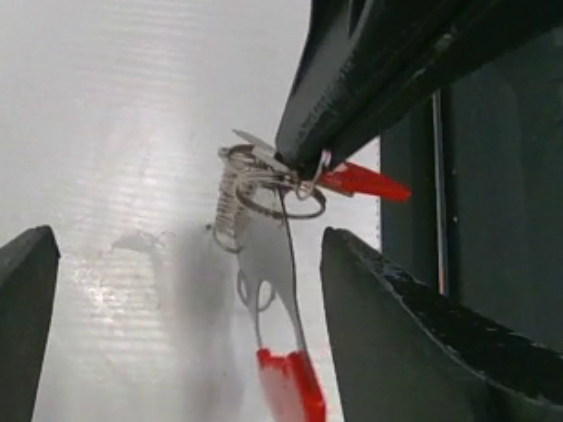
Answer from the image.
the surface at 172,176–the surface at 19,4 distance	120mm.
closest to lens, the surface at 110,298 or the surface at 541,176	The surface at 110,298.
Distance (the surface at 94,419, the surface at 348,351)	207mm.
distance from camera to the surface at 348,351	131mm.
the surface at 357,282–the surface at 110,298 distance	218mm.
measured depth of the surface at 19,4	347mm.
